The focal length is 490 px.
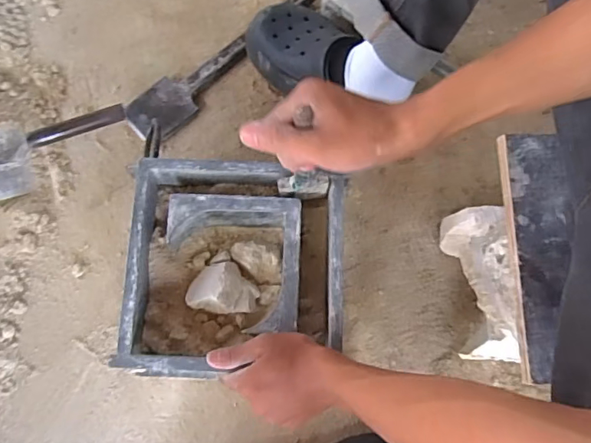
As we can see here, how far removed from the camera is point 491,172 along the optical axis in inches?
27.94

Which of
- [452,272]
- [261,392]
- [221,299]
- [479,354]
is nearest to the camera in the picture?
[261,392]

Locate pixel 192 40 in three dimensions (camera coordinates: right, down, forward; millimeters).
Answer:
(-159, -279, 742)

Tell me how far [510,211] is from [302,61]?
323 mm

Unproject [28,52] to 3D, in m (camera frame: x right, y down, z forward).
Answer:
(-0.416, -0.263, 0.738)

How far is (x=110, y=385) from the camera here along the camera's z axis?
0.609 m

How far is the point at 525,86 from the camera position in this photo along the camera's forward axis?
1.128ft

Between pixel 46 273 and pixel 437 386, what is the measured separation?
53.7 centimetres

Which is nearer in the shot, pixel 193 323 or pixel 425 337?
pixel 193 323

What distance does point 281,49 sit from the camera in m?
0.656

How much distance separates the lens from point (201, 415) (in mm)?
600

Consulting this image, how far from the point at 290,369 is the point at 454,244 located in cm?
31.0

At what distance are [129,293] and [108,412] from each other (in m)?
0.206

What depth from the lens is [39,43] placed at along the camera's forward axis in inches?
29.35

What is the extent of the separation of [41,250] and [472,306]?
23.06 inches

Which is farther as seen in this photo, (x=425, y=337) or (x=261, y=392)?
(x=425, y=337)

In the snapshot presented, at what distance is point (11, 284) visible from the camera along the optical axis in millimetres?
631

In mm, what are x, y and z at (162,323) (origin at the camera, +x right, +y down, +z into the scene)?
(-149, 114, 541)

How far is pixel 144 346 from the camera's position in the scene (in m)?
0.527

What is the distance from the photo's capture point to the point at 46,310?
2.067 ft

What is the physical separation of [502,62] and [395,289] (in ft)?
1.219

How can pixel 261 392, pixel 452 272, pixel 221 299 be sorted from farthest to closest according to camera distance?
pixel 452 272 > pixel 221 299 > pixel 261 392
